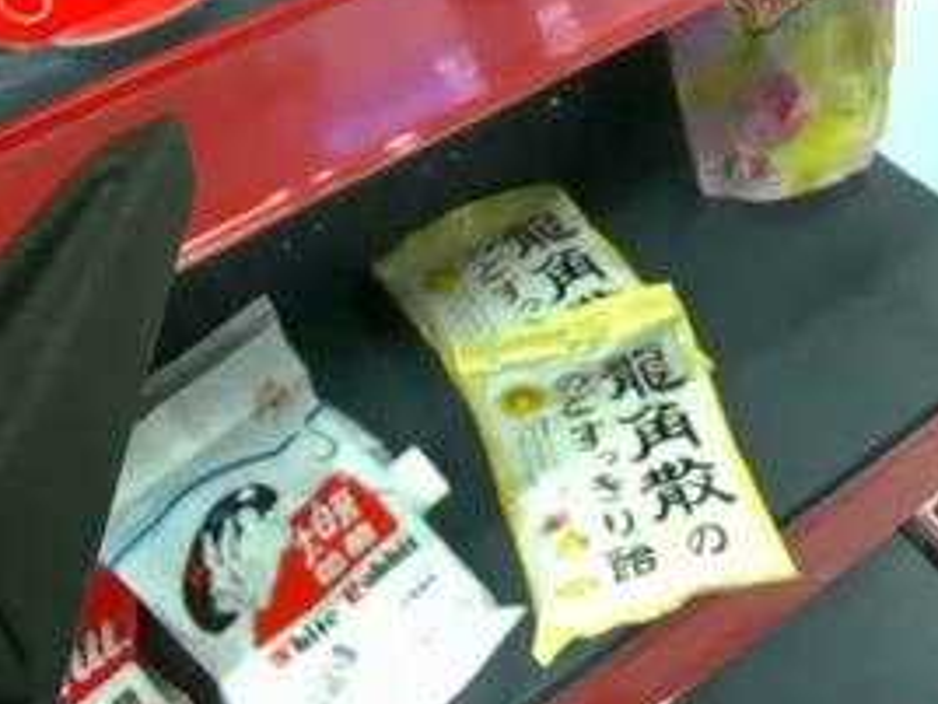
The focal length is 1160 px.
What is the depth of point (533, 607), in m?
0.570
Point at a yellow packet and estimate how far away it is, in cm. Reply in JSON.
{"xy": [645, 530], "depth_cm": 57.5}
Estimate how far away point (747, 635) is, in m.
0.592
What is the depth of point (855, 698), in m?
0.914
